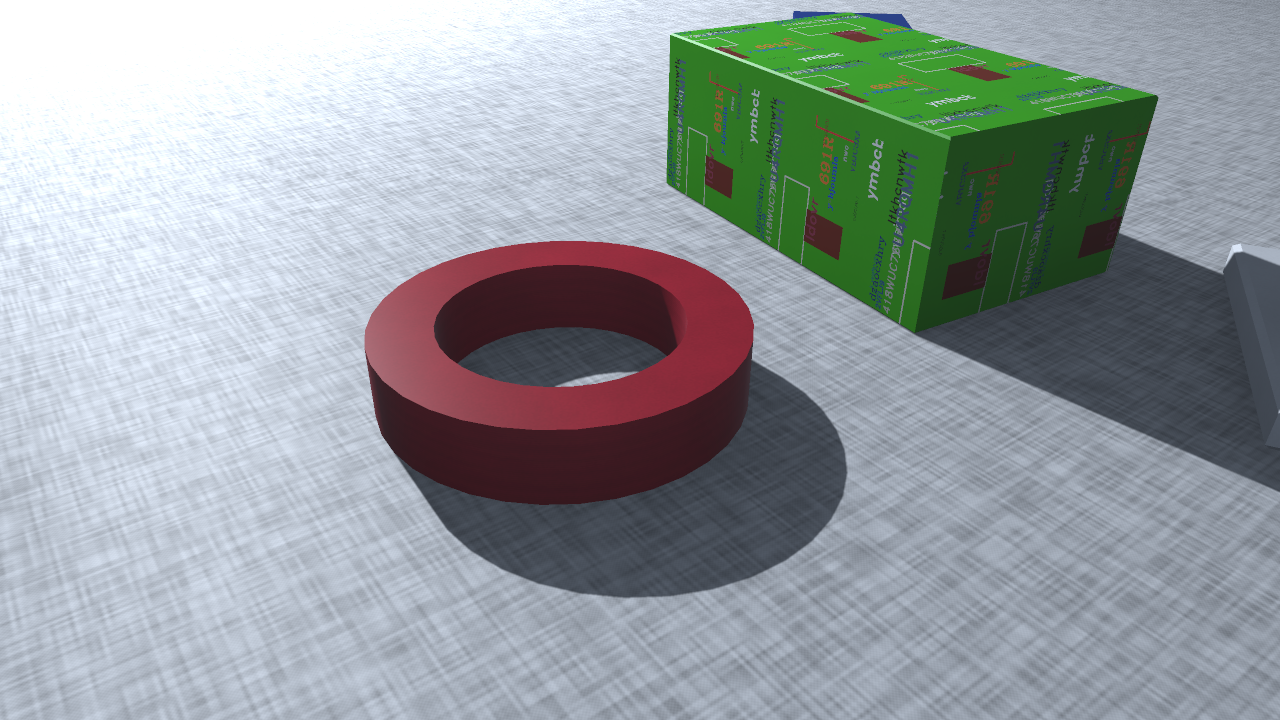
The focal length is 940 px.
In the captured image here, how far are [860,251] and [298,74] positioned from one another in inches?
17.15

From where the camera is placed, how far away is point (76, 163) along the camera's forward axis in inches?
18.35

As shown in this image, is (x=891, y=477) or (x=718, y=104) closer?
(x=891, y=477)

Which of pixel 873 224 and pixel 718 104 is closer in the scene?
pixel 873 224

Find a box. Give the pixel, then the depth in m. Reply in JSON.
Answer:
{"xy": [904, 159], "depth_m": 0.310}

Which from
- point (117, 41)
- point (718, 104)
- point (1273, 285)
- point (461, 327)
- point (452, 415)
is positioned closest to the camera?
point (452, 415)

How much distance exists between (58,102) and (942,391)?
1.755 ft

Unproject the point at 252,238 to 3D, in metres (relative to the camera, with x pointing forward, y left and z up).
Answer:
(0.391, 0.161, 0.051)

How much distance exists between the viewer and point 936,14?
806 millimetres

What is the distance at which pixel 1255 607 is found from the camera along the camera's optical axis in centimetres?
21.8

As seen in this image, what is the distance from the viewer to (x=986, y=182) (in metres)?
0.309

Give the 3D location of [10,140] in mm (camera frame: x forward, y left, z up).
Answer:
(495, 332, 116)

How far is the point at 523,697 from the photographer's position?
19.4cm

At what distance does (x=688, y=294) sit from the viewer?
299 millimetres

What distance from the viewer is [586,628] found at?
210mm

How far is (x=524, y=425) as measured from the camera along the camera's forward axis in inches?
9.29

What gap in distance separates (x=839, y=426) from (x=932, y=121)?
107mm

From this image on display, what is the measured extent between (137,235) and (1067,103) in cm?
36.5
